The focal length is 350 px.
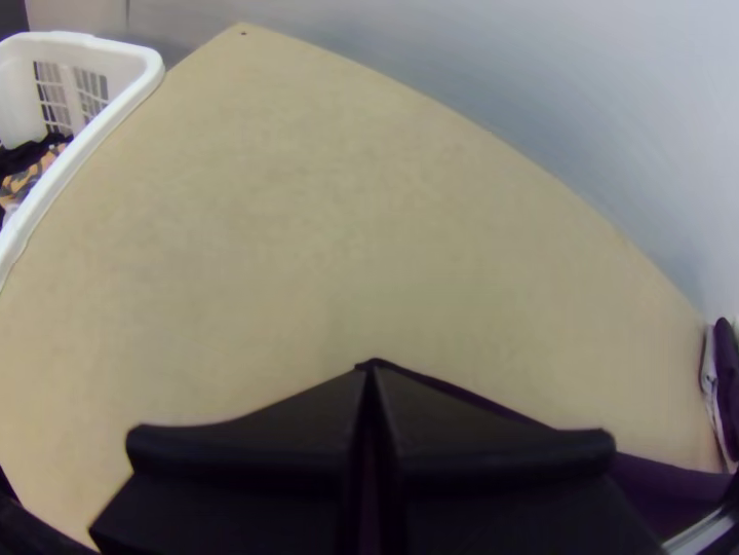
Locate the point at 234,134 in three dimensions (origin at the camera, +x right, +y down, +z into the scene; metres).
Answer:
(-0.113, -0.120, 0.264)

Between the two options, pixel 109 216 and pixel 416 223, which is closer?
pixel 109 216

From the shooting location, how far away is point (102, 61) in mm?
256

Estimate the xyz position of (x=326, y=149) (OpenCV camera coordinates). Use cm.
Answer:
(-3.6, -11.0, 28.9)

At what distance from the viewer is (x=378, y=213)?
279 mm

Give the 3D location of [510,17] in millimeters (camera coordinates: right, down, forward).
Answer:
(186, -343, 347)

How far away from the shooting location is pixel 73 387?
15.2cm

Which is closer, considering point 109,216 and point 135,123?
point 109,216

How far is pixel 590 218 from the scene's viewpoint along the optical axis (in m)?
0.405

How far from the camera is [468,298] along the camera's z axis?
277mm

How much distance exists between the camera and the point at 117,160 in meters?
0.218

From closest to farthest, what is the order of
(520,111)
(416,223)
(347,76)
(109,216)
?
(109,216) → (416,223) → (347,76) → (520,111)

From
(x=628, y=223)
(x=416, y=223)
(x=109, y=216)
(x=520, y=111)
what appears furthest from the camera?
(x=628, y=223)

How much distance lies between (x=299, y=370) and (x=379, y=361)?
0.054 meters

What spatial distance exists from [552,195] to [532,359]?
22.1cm

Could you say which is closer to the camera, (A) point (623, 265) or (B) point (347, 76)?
(B) point (347, 76)

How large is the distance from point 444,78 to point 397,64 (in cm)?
7.4

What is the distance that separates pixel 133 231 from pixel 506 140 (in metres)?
0.526

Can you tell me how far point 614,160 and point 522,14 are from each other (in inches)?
11.06

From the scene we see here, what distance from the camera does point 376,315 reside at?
0.243 m

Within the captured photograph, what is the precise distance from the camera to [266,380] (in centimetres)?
20.1

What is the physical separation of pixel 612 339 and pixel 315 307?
0.330m

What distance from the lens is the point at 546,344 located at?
28.8cm
